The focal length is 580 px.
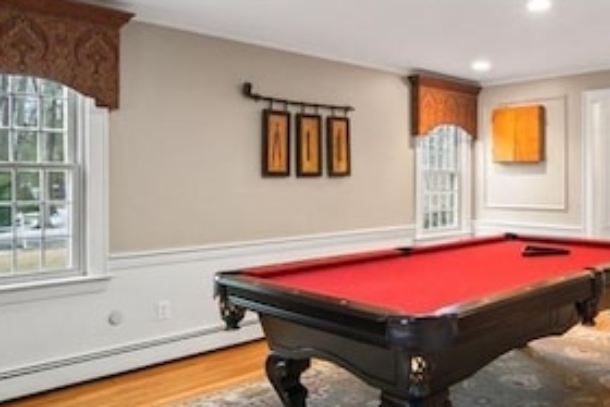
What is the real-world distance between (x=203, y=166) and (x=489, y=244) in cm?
211

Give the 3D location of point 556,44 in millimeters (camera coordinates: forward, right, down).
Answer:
(4226, 2012, -1275)

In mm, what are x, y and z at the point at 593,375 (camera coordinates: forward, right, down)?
(3245, 1777, 1065)

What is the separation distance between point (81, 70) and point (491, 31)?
2672mm

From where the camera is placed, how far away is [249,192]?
15.1ft

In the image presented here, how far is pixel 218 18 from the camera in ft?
13.5

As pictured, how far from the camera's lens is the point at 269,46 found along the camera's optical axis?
4659 millimetres

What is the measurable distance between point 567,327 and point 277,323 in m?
1.31

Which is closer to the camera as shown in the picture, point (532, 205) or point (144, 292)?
point (144, 292)

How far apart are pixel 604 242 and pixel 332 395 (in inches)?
77.0

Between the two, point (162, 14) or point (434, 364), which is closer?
point (434, 364)

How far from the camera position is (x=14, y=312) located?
3.75 metres

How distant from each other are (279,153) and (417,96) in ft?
5.44

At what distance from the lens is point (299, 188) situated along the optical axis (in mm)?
4876

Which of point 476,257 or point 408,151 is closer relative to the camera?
point 476,257

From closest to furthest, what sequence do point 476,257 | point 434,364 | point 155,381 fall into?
point 434,364
point 476,257
point 155,381

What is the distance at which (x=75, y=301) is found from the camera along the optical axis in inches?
155

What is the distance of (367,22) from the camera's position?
3.97m

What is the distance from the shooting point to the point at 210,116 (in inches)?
174

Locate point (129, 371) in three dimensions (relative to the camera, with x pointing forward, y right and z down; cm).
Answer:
(412, -105, 108)

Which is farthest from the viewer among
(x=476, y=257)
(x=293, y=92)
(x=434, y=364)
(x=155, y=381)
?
(x=293, y=92)

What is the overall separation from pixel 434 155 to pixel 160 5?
3129mm

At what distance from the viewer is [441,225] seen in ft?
19.7
